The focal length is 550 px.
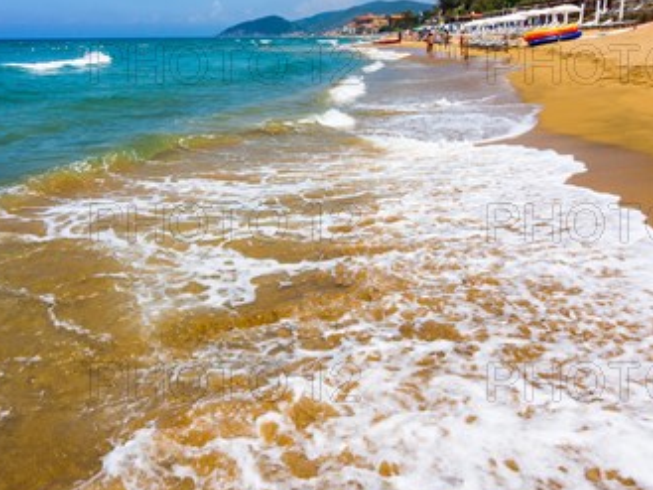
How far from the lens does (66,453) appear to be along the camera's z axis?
12.1 ft

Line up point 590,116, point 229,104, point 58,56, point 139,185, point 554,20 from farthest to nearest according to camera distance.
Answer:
point 58,56 > point 554,20 > point 229,104 > point 590,116 > point 139,185

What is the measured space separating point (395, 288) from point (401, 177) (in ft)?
15.1

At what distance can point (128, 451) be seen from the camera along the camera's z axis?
367cm

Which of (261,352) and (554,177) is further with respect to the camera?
(554,177)

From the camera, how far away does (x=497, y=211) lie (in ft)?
25.6

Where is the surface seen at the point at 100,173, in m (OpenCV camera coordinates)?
(-4.58, -1.45, 10.79)

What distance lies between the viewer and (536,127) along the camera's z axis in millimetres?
14125

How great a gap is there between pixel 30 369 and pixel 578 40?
43017 mm

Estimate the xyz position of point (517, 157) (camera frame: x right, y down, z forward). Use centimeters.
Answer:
(370, -176, 1104)

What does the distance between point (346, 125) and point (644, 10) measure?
36.3 metres

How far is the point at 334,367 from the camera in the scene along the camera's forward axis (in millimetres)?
4479

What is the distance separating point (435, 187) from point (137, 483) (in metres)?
6.85

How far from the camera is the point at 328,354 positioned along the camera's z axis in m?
4.68

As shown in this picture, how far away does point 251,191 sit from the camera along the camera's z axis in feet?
30.8

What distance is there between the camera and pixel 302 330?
5.07 m

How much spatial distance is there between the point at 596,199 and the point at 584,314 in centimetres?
364

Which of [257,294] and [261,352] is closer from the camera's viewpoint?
[261,352]

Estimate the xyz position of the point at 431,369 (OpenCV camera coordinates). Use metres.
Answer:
(0.77, 0.91, 4.41)

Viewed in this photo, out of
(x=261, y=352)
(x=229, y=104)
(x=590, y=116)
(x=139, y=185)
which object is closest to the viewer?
(x=261, y=352)

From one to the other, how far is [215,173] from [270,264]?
4.86 metres

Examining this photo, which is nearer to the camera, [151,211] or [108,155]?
[151,211]

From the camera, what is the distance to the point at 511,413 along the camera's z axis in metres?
3.90
